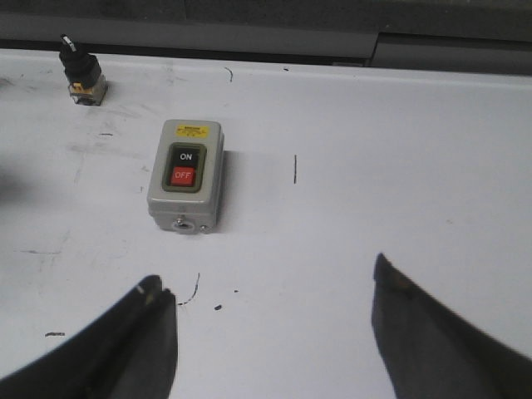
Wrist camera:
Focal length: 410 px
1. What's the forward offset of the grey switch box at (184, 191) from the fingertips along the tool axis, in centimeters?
22.3 cm or so.
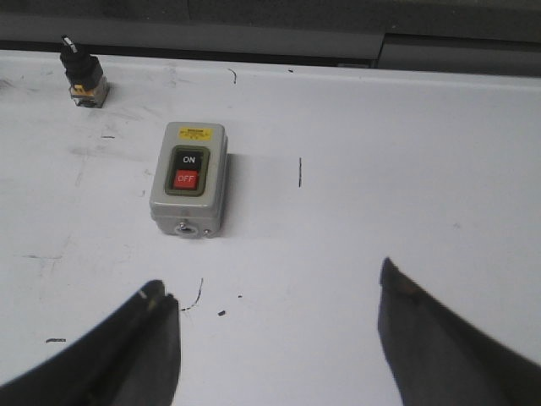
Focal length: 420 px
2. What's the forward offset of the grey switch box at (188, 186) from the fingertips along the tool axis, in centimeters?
22.9 cm or so.
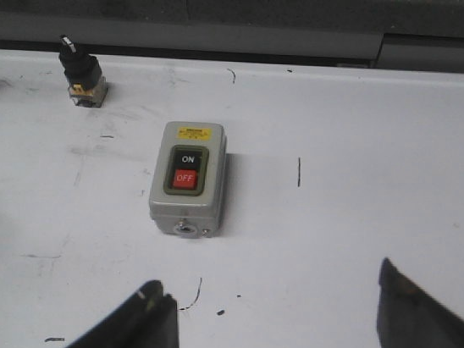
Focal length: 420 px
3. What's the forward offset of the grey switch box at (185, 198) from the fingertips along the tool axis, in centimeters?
22.3 cm or so.
